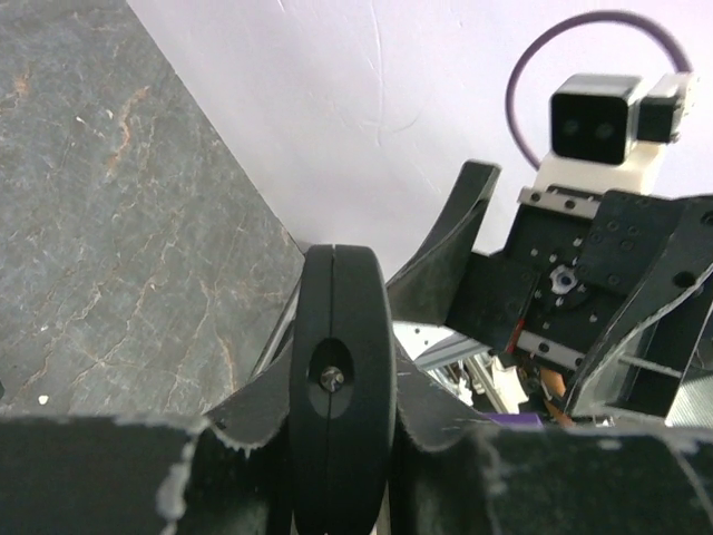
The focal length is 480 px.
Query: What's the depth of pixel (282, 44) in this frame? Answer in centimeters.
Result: About 70 cm
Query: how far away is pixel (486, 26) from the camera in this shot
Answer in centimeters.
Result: About 65 cm
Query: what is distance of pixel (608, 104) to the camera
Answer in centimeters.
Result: About 24 cm
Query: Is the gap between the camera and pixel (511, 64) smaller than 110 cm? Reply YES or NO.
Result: YES
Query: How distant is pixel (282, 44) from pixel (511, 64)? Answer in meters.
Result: About 0.33 m
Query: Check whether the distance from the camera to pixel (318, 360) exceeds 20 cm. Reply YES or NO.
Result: NO
